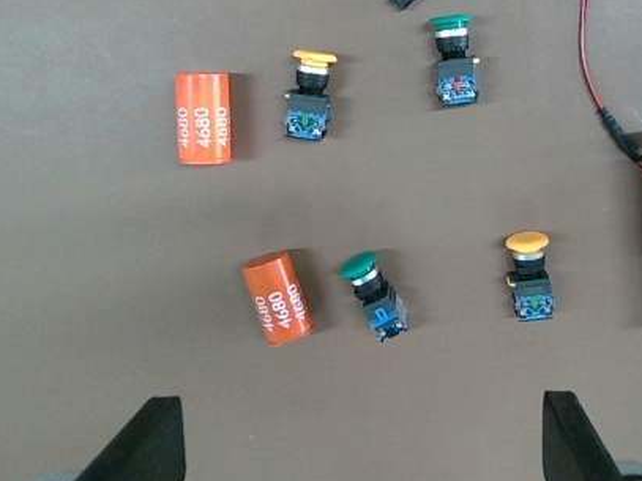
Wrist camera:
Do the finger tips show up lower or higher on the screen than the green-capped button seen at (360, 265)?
lower
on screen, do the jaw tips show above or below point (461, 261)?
below
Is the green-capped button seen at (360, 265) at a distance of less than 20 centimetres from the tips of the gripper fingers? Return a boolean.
false
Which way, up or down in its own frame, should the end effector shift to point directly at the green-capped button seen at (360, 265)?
down
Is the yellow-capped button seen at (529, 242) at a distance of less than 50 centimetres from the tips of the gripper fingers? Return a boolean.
true
